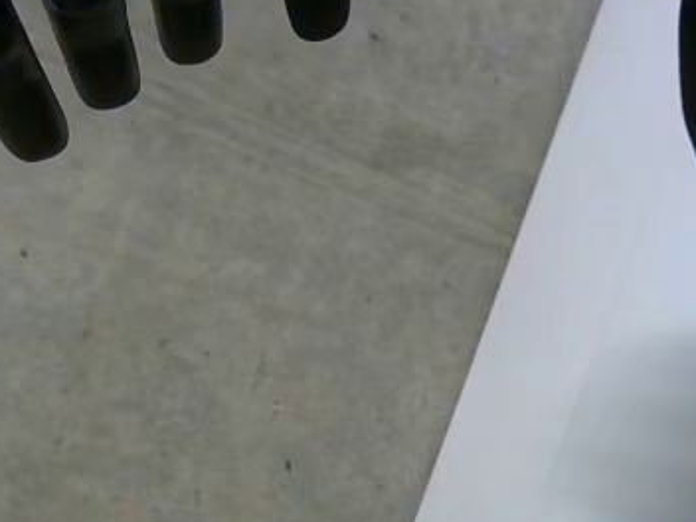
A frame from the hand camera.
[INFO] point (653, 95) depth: 45cm
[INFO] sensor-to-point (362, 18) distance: 58cm
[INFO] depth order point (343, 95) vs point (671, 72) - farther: point (343, 95)
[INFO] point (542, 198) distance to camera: 56cm
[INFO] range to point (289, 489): 53cm
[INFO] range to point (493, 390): 51cm
